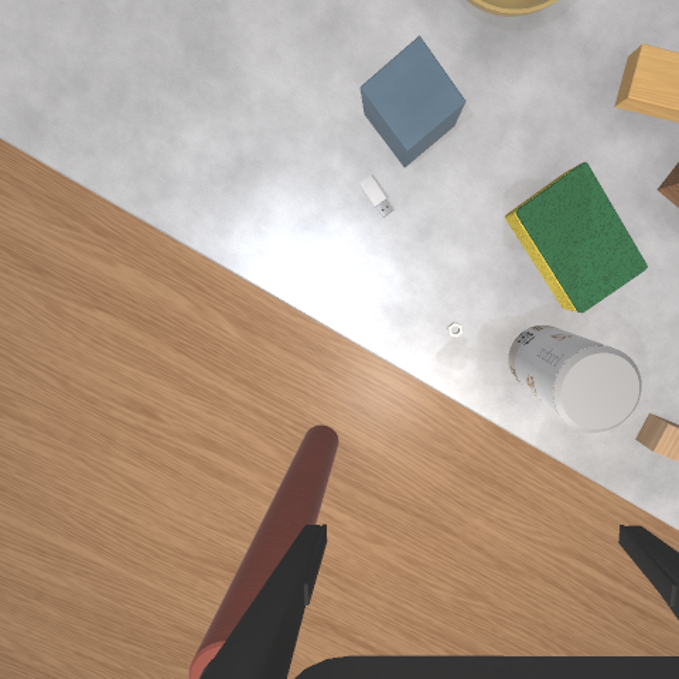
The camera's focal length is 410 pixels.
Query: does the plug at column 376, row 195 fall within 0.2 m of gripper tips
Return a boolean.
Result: False
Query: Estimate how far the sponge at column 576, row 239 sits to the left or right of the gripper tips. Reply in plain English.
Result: Something like 0.128 m to the right.
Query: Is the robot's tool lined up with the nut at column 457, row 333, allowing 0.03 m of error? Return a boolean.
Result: False
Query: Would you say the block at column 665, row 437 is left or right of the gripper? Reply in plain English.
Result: The answer is right.
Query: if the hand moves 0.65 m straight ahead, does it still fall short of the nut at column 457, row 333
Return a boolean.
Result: False
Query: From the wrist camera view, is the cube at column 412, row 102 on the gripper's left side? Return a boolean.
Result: True
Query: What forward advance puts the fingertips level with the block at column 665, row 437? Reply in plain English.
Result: 0.251 m in the pointing direction.
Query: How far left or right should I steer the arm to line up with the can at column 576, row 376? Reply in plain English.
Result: From here, 0.100 m to the right.
